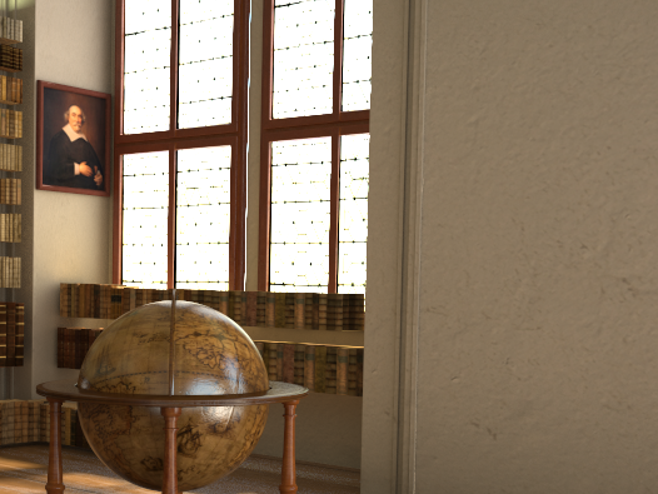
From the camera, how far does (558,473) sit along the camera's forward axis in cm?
679

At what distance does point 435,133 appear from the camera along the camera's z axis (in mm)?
7484

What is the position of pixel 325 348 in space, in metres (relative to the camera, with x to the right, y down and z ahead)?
(-0.02, 0.77, 8.43)

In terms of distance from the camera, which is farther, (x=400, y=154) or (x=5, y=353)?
(x=5, y=353)

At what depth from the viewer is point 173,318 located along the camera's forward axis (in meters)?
4.93

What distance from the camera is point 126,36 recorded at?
431 inches

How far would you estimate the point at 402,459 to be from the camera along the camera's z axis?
7.63 metres

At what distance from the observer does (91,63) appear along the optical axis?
429 inches

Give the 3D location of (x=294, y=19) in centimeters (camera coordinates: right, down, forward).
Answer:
(-29, -191, 960)

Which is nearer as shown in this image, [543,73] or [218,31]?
[543,73]

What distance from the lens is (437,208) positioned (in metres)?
7.44

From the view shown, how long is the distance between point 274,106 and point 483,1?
9.28 ft

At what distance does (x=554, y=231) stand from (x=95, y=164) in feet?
17.9

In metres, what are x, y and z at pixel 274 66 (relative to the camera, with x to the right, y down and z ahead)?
(-0.47, -1.54, 9.73)

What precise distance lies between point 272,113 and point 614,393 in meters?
4.33

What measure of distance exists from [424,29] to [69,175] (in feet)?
14.5

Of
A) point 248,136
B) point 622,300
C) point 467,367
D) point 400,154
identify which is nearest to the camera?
point 622,300

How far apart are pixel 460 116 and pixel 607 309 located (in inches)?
64.1

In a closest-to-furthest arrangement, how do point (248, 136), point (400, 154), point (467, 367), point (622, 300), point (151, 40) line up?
1. point (622, 300)
2. point (467, 367)
3. point (400, 154)
4. point (248, 136)
5. point (151, 40)

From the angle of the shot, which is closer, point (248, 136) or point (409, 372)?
point (409, 372)

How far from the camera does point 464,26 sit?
7387 mm

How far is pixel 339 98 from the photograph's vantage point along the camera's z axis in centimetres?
917

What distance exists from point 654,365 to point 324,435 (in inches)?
138
